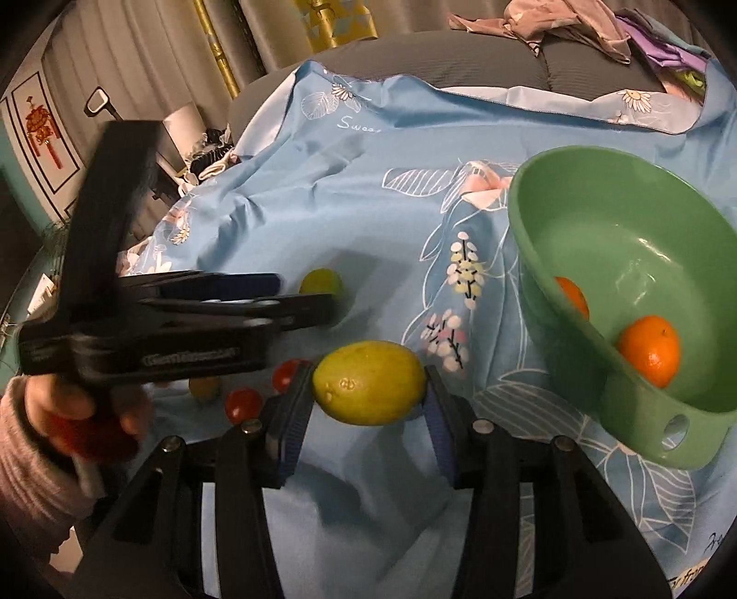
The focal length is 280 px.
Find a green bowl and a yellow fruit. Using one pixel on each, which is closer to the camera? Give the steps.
Green bowl: at (605, 219), depth: about 16.5 cm
Yellow fruit: at (369, 383), depth: about 9.7 cm
Comparison: 9.7 < 16.5
Closer to the camera: yellow fruit
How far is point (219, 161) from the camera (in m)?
0.62
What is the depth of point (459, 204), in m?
0.20
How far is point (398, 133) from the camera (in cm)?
43.3
